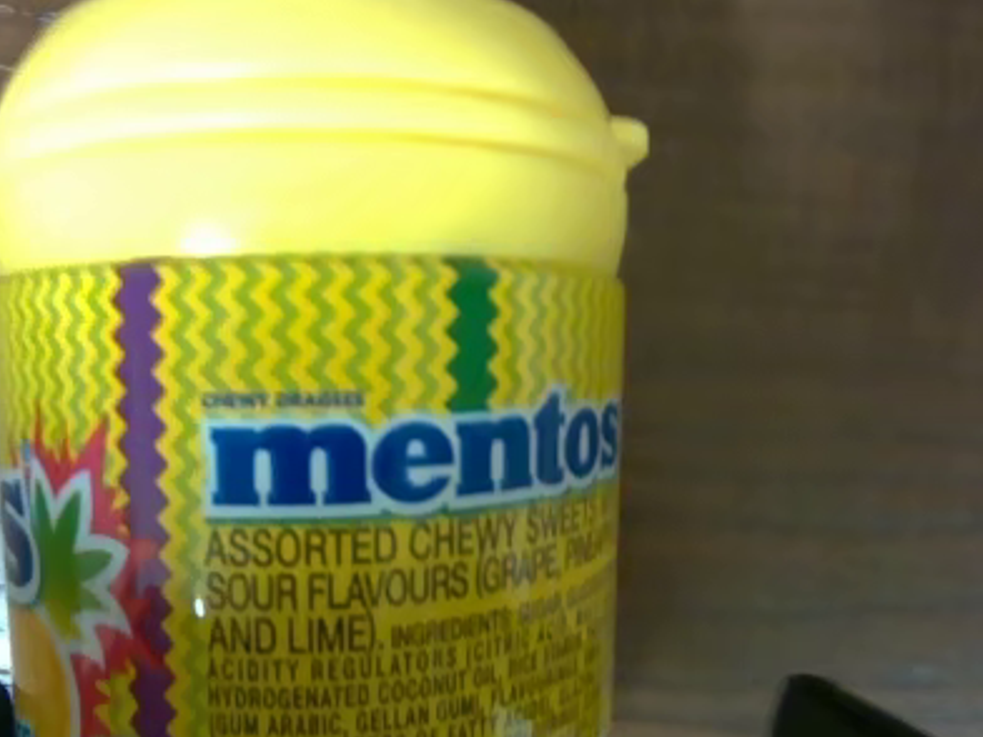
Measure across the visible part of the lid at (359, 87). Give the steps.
True size ≈ 4.6 cm
Edge pixels: (7, 94), (594, 83)
Size in the image = √((594 - 7)² + (94 - 83)²) = 587 px
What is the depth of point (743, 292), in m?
0.106
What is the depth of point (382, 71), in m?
0.055
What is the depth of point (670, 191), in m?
0.105
